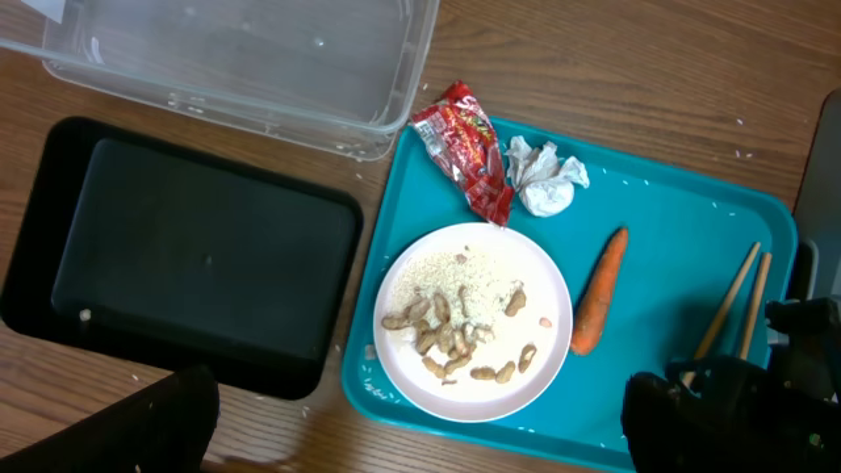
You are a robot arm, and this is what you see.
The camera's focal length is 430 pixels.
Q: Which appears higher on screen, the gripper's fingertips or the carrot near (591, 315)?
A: In the image, the carrot near (591, 315) appears higher than the gripper's fingertips.
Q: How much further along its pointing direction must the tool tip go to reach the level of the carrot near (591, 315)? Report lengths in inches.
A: That'd be 10.0 inches.
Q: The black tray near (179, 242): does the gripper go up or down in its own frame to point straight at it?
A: Shift down.
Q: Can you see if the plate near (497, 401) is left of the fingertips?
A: No.
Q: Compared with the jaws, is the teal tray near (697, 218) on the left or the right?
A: Right, that's it.
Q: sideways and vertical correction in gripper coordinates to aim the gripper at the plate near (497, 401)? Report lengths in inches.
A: The sideways and vertical offset from the gripper's axis to the plate near (497, 401) is 2.8 inches right and 9.7 inches down.
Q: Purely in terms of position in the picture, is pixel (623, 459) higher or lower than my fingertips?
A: In the picture, pixel (623, 459) appears lower than the fingertips.
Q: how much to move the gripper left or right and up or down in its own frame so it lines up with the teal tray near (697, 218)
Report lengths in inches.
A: Move the gripper 11.0 inches right and 3.9 inches down.
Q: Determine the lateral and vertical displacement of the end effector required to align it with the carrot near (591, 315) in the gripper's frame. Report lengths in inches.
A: In gripper coordinates, pointing the fingers straight at the carrot near (591, 315) calls for a shift of 6.3 inches right and 6.6 inches down.
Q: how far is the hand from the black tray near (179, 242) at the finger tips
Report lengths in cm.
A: Around 37.5 centimetres, I'd say.
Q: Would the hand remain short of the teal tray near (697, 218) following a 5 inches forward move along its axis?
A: Yes.
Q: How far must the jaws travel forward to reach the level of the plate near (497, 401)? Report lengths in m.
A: The plate near (497, 401) is 0.226 metres ahead.
